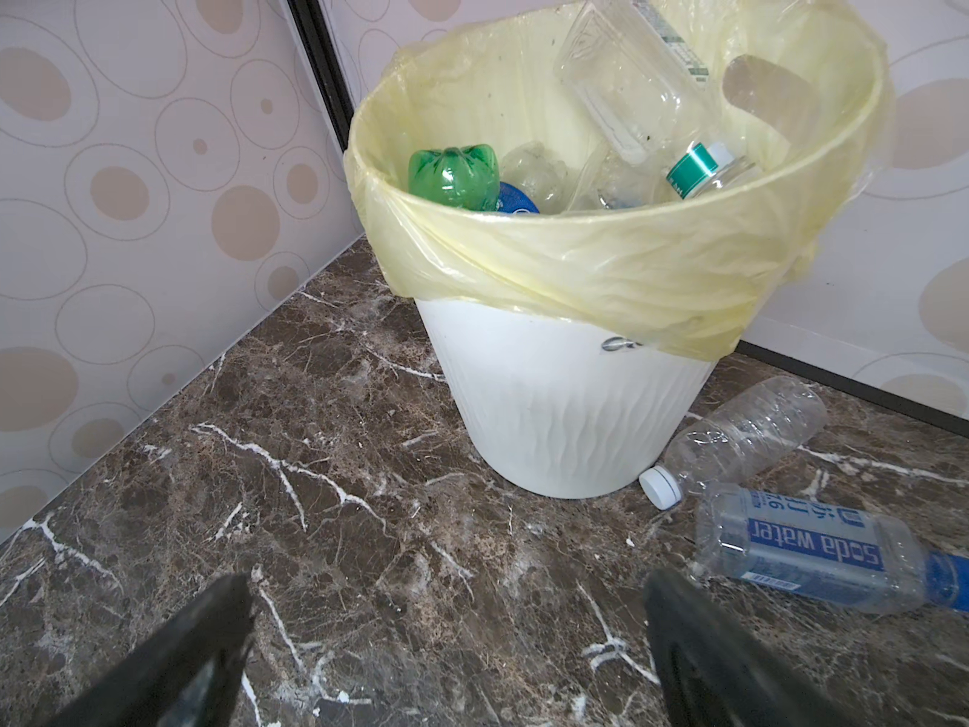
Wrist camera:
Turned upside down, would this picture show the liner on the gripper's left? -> yes
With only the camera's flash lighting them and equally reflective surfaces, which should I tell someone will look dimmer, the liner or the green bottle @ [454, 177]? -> the green bottle
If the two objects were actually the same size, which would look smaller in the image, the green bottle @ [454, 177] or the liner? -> the green bottle
